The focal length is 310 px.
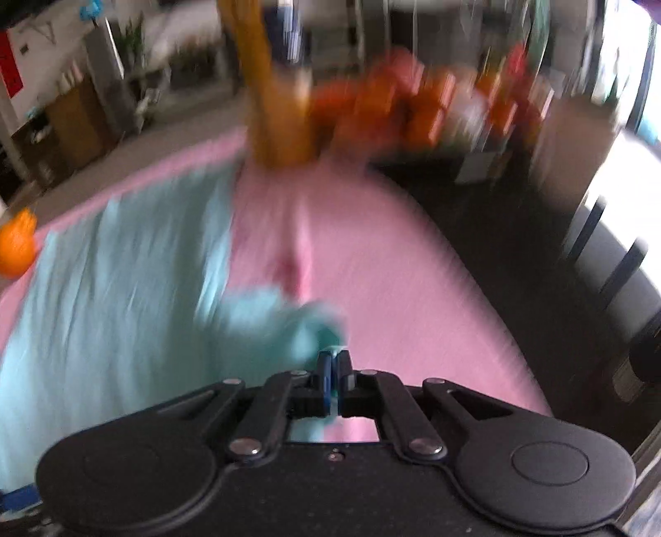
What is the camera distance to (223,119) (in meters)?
1.551

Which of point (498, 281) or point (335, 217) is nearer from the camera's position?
point (498, 281)

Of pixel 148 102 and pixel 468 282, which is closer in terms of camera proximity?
pixel 468 282

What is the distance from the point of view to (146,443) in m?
0.051

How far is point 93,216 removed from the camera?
36.6 cm

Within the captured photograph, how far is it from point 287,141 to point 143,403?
0.992 ft

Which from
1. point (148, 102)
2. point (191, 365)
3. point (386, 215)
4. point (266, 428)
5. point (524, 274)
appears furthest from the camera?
point (148, 102)

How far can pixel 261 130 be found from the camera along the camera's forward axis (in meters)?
0.313

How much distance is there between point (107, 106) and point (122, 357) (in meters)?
2.246

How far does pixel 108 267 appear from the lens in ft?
0.942

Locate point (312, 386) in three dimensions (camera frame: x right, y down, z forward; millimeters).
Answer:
(-9, 34, 103)

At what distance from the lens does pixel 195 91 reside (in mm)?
1621

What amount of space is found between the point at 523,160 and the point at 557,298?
0.763 feet

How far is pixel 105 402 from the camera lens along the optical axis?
0.191m

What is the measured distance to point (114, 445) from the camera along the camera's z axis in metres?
0.047

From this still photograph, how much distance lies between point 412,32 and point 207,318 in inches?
81.99

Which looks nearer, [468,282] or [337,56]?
[468,282]

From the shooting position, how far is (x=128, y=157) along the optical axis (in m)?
1.455

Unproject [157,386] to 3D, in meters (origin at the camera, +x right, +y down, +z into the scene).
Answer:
(-0.140, 0.076, 0.201)

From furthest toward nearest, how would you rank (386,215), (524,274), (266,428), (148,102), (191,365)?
(148,102)
(386,215)
(524,274)
(191,365)
(266,428)

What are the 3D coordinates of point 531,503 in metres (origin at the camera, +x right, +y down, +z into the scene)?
(0.034, 0.038, 0.036)

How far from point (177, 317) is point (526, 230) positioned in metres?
0.349

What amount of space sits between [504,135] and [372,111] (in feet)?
0.591
